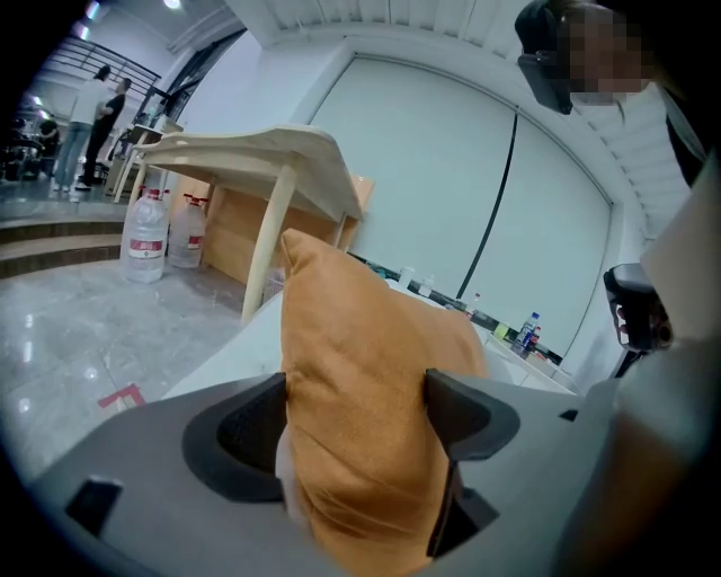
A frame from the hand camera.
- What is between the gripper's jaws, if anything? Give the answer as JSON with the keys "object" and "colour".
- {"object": "cushion", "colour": "orange-brown"}
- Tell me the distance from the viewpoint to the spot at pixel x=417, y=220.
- 117cm
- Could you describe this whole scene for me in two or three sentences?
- A gripper is in the foreground of a bright indoor space with a shiny grey floor and large pale panels on the wall. A light wooden piece of furniture stands nearby with big clear water jugs beside it, and small bottles and other items line a surface on the right. People are standing in the background on the left, and someone whose face is blurred is close by at the upper right.
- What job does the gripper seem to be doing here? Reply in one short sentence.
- It seems to be picking up or moving a soft cushion.
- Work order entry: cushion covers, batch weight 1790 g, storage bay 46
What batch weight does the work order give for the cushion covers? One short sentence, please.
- The batch weight given is 1790 g.
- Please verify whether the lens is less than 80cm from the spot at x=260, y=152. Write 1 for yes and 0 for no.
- 1
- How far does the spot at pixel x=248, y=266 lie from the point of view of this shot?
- 113cm
